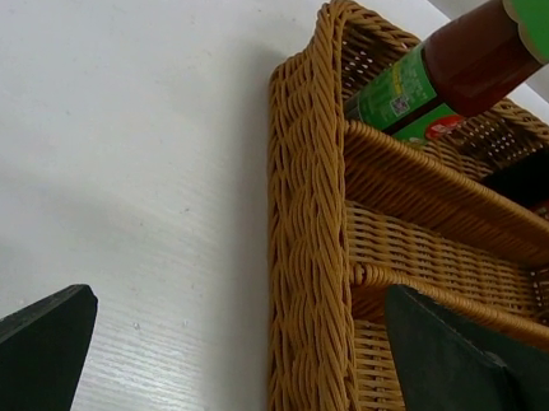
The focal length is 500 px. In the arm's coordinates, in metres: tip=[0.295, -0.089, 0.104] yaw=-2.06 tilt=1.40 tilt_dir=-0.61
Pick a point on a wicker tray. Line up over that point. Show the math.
Wicker tray: at (371, 214)
Spot straight below the gripper: (125, 360)
Offset right in the image: about 0.150 m
Offset up in the image: about 0.115 m
Image right, in the arm's axes = (cos(yaw), sin(yaw)) = (cos(-2.06), sin(-2.06)) = (-0.470, -0.883)
Image up, in the arm's axes = (-sin(yaw), cos(yaw)) = (0.883, -0.470)
Move = offset right * image right + offset up * image up = 0.150 * (-0.470, -0.883) + 0.115 * (0.883, -0.470) = (0.031, -0.186) m
New position = tip + move = (0.295, -0.089) + (0.031, -0.186) = (0.326, -0.275) m
Length of the move = sqrt(0.031^2 + (-0.186)^2) = 0.189 m
Lined up before moving (within 0.02 m)? 0.189 >= 0.02, so no
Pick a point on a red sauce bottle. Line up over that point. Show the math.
Red sauce bottle: at (479, 56)
Spot straight below the gripper: (125, 360)
Offset right in the image: about 0.122 m
Offset up in the image: about 0.145 m
Image right, in the arm's axes = (cos(yaw), sin(yaw)) = (cos(-2.06), sin(-2.06)) = (-0.470, -0.883)
Image up, in the arm's axes = (-sin(yaw), cos(yaw)) = (0.883, -0.470)
Move = offset right * image right + offset up * image up = 0.122 * (-0.470, -0.883) + 0.145 * (0.883, -0.470) = (0.071, -0.176) m
New position = tip + move = (0.295, -0.089) + (0.071, -0.176) = (0.366, -0.265) m
Length of the move = sqrt(0.071^2 + (-0.176)^2) = 0.190 m
Lined up before moving (within 0.02 m)? 0.190 >= 0.02, so no
